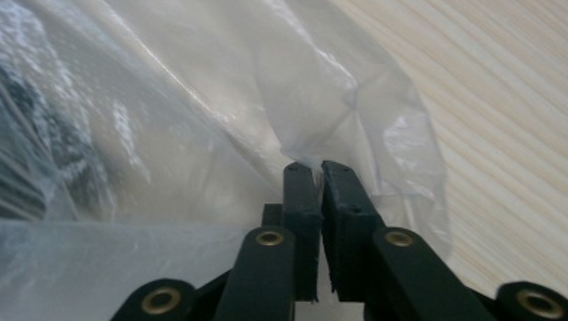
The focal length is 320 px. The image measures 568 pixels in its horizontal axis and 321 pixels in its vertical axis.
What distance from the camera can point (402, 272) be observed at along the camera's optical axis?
0.195 ft

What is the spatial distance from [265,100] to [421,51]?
79 mm

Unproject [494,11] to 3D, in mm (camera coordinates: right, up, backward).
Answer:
(113, 80, -172)

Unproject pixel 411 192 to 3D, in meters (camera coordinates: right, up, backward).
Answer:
(0.051, -0.013, -0.129)

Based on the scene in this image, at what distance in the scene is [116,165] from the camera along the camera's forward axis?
4.91 inches

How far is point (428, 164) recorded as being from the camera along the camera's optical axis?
0.131 m

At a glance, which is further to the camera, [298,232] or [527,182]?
[527,182]

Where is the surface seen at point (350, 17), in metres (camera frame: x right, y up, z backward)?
(0.031, 0.066, -0.150)

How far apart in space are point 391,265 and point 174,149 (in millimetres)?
96

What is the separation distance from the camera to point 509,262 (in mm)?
132

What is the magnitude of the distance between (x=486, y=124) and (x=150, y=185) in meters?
0.152

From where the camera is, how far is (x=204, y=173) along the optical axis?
132 millimetres

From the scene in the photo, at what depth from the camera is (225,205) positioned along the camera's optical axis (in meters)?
0.134

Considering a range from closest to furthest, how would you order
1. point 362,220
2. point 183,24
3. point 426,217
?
1. point 362,220
2. point 426,217
3. point 183,24

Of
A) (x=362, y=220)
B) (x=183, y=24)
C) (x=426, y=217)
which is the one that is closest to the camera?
(x=362, y=220)

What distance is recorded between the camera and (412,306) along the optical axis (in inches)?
2.02

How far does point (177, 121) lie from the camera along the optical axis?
133 millimetres

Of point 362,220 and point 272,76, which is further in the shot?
point 272,76

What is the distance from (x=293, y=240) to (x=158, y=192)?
79 millimetres

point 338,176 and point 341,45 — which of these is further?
point 341,45

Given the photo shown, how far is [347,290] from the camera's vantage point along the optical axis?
0.077m

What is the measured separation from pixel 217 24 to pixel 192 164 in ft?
0.213

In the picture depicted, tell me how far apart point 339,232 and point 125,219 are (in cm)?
9.2
